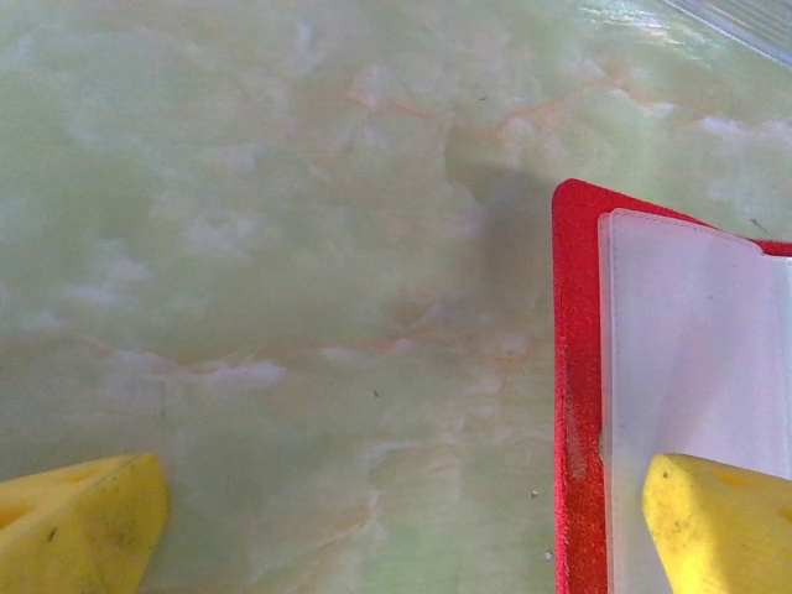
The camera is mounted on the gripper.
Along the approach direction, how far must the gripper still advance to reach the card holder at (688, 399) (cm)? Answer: 2.1 cm
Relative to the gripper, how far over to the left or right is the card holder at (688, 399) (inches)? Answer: 2.7 in right
